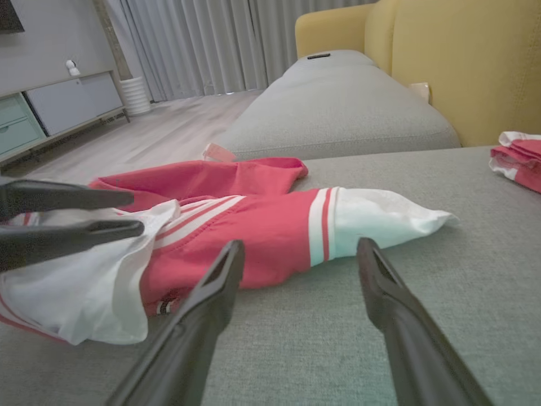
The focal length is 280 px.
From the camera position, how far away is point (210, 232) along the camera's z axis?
0.195 meters

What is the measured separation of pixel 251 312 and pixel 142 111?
11.936 ft

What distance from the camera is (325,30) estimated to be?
8.198 ft

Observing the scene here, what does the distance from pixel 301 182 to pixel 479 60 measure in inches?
19.13

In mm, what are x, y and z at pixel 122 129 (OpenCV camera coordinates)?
(-1392, -685, 2807)

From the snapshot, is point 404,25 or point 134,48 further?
point 134,48

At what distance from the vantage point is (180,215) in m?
0.215

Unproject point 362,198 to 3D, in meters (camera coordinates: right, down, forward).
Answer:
(0.066, -0.003, 0.194)

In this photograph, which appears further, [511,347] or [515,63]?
[515,63]

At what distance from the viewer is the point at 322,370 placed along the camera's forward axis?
0.451 ft

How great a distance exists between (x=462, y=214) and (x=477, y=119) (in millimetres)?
425

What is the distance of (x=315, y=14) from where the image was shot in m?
2.536

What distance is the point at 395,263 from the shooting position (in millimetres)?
186

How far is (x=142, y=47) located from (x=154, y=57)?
0.531 ft

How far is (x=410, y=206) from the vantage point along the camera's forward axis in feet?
0.637

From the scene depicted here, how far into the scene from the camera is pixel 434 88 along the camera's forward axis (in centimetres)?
74.8

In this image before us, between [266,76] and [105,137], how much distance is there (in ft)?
6.631

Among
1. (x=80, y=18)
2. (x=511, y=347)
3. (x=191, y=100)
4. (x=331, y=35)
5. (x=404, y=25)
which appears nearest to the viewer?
(x=511, y=347)

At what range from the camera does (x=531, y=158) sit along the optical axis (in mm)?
228

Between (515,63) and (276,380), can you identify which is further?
(515,63)

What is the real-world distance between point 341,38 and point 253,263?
9.241 feet

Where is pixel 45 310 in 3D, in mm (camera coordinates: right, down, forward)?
(-125, 60, 158)

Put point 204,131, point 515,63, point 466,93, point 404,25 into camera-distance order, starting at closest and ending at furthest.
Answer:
point 515,63
point 466,93
point 404,25
point 204,131
